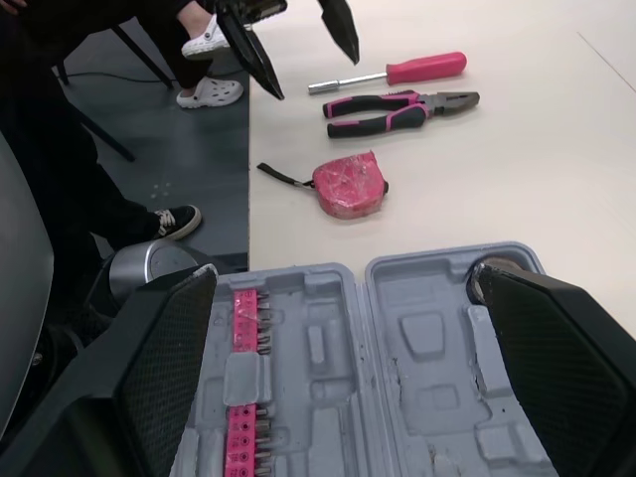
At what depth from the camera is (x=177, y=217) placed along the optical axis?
4.189 feet

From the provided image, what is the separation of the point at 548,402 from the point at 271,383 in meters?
0.194

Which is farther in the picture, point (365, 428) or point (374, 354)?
point (374, 354)

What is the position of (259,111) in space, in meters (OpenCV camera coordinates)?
(-0.063, -0.145, 0.423)

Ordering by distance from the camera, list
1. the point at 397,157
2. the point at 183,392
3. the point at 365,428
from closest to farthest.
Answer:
the point at 183,392
the point at 365,428
the point at 397,157

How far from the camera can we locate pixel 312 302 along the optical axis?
0.901ft

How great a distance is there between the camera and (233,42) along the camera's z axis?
0.304 metres

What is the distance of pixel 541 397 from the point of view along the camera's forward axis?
7.5 centimetres

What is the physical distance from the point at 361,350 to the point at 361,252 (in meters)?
0.088

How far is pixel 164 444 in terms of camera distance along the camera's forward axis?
0.225 ft

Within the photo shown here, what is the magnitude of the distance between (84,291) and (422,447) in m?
0.305

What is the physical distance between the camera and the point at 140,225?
3.682ft

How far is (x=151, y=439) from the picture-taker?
64 mm

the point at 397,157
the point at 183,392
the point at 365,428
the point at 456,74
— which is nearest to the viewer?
the point at 183,392

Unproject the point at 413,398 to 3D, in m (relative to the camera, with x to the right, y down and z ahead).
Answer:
(0.058, 0.093, 0.232)

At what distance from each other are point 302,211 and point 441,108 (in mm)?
175

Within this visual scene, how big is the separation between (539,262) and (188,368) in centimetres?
25.5

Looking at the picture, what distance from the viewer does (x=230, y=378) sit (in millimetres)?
237

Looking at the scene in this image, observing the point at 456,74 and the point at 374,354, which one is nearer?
the point at 374,354

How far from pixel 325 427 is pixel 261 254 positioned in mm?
144

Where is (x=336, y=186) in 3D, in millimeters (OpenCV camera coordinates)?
(16, -48, 325)

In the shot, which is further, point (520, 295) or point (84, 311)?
point (84, 311)

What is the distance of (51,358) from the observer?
0.787ft
